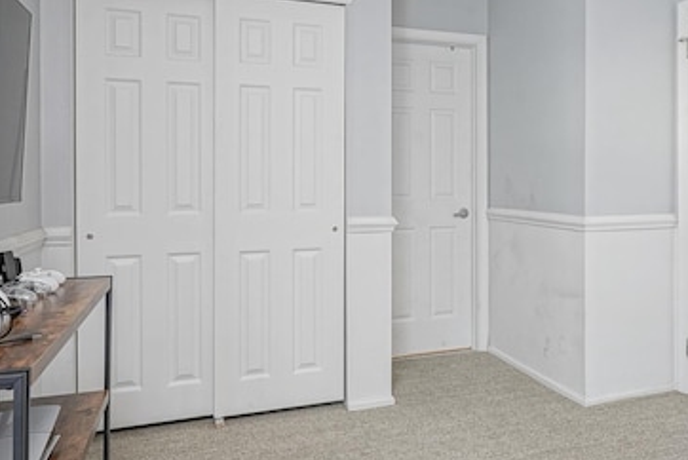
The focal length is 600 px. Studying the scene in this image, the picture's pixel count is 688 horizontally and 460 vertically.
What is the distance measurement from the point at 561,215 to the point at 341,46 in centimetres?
147

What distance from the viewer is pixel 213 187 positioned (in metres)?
2.96

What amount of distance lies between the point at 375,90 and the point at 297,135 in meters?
0.47

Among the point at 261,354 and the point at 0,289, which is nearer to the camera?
the point at 0,289

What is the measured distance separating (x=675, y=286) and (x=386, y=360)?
5.29 ft

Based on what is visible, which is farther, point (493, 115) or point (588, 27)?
point (493, 115)

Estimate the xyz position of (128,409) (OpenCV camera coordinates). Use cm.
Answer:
(-95, 80, 301)

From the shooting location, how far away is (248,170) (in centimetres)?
298

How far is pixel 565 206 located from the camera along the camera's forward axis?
3.14 m

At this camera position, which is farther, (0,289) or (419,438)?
(419,438)

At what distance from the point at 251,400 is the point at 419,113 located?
2.03 m

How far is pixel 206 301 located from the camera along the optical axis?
9.96ft

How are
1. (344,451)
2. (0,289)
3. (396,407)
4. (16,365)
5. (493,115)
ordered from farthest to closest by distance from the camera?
(493,115)
(396,407)
(344,451)
(0,289)
(16,365)

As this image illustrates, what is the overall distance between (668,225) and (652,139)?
1.54ft

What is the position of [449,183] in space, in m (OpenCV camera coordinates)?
(0.72, -0.32, 4.04)

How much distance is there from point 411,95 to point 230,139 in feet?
4.83

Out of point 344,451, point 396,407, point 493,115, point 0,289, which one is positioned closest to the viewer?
point 0,289

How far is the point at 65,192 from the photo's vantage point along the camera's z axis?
2.85m

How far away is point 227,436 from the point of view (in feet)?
9.50

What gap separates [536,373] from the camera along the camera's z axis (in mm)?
3491

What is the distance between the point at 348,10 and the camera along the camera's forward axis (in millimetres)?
3017

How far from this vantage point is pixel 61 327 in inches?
51.1

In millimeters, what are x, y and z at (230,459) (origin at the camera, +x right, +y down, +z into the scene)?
(-439, 923, 2672)
